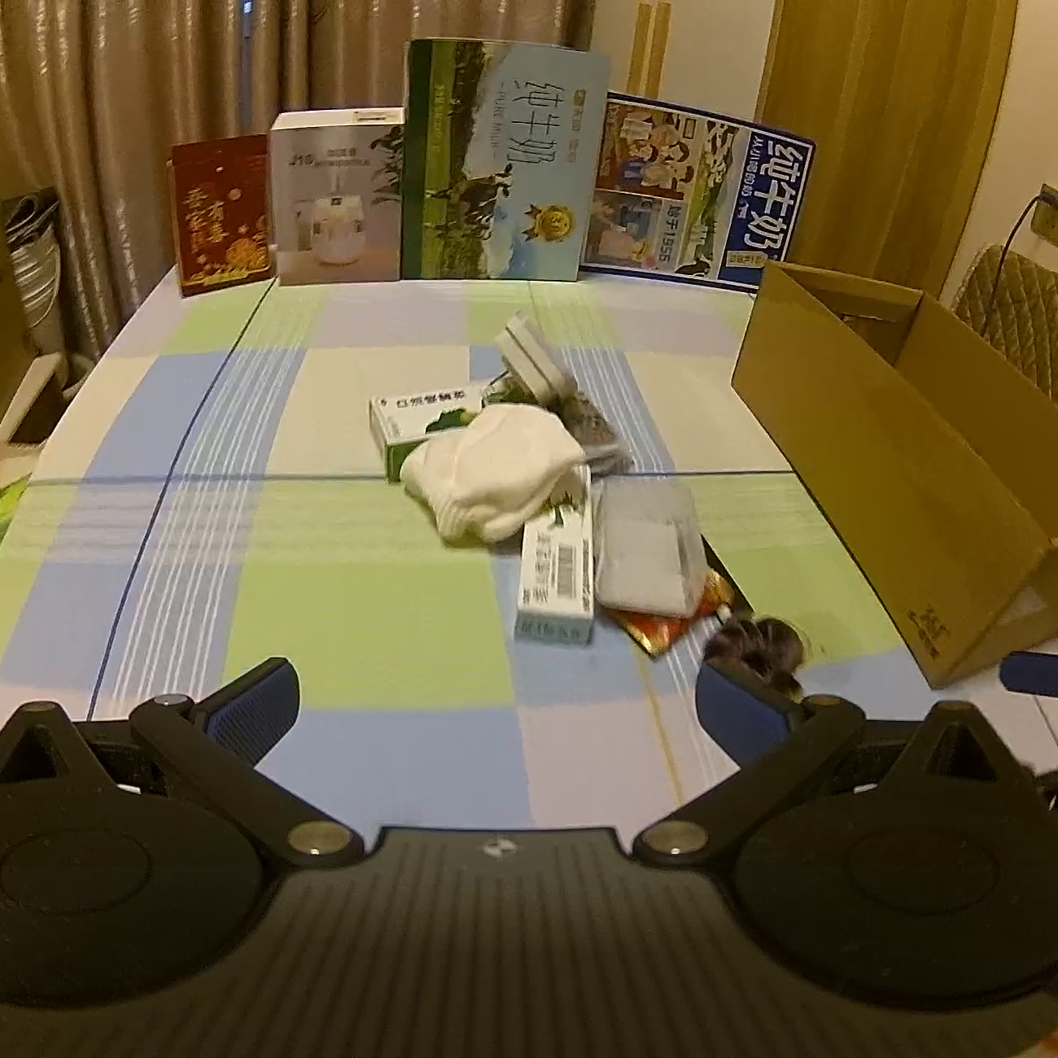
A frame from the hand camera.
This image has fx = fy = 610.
<question>Width of the white cloth please. In millimeters, please.</question>
<answer>91 mm.</answer>
<question>Estimate the distance from the camera to the white cloth. In millimeters, please.</question>
<answer>345 mm.</answer>
<question>In this picture, how far from the camera is the cardboard box near (982, 516) (millimeters)?</question>
<answer>256 mm.</answer>
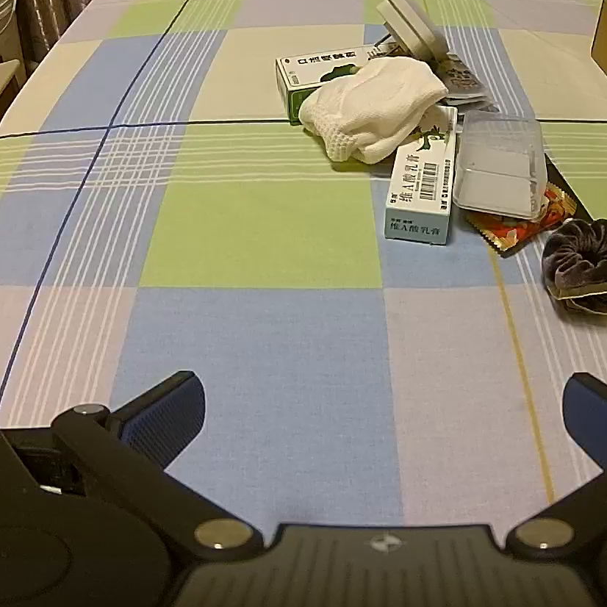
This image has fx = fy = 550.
<question>Estimate the distance from the camera to the white cloth near (364, 114). In millimeters, please.</question>
<answer>363 mm.</answer>
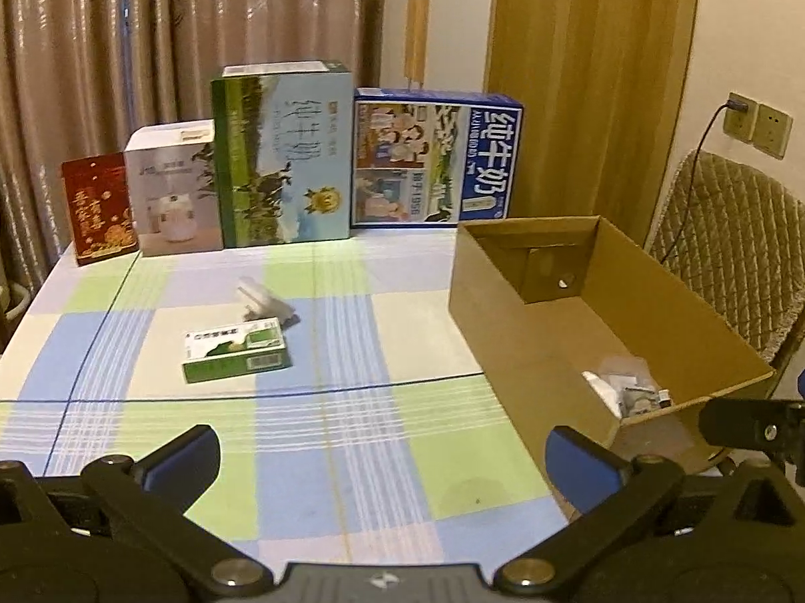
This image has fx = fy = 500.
<question>Estimate the distance from the camera to the brown cardboard box near (550, 297). In millimeters, please.</question>
<answer>665 mm.</answer>
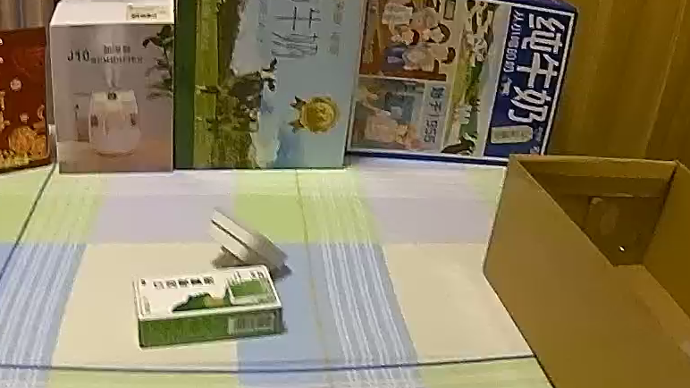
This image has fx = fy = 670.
<question>Estimate the distance from the camera to the green-and-white box near (206, 305). In millimeters, please.</question>
<answer>518 mm.</answer>
